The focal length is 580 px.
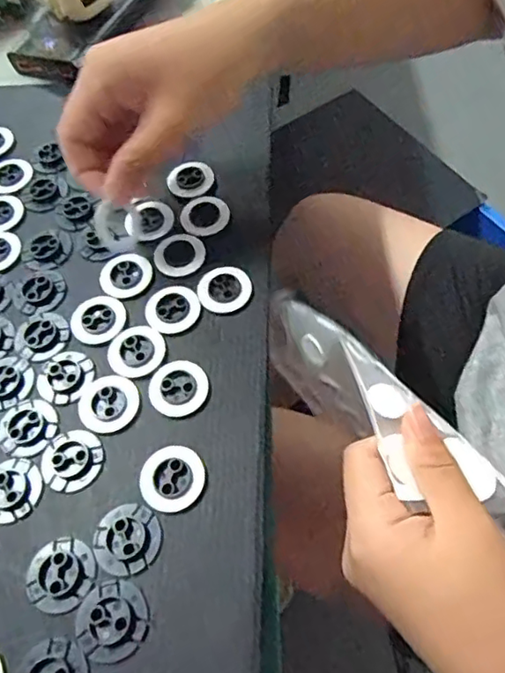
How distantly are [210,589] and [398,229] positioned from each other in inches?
20.93

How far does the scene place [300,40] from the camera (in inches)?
11.48

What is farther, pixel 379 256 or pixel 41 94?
pixel 379 256

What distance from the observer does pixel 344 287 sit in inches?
27.58

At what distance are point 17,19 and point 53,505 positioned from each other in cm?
38.1

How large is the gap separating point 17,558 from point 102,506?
39 mm

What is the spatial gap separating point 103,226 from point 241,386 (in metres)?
0.128

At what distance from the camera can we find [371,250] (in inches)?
27.35

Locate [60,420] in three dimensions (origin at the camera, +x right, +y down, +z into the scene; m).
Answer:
(-0.091, 0.039, 0.282)

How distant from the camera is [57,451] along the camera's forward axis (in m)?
0.272

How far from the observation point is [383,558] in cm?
21.9

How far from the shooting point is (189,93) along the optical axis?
0.267 metres

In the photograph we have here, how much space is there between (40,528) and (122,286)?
0.125m

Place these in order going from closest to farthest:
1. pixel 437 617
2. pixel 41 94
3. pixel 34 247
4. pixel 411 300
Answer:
1. pixel 437 617
2. pixel 34 247
3. pixel 41 94
4. pixel 411 300

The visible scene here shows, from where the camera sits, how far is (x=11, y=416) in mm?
284

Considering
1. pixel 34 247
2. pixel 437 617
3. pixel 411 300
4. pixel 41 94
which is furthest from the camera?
pixel 411 300

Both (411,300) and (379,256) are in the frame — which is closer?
(411,300)

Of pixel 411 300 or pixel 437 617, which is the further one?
pixel 411 300

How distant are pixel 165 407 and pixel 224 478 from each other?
1.77 inches

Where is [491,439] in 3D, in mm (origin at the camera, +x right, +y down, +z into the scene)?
(161, 67, 389)

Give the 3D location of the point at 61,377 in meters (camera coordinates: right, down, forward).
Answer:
(-0.094, 0.019, 0.291)

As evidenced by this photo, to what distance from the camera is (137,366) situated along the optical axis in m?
0.289

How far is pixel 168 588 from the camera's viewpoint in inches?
9.58
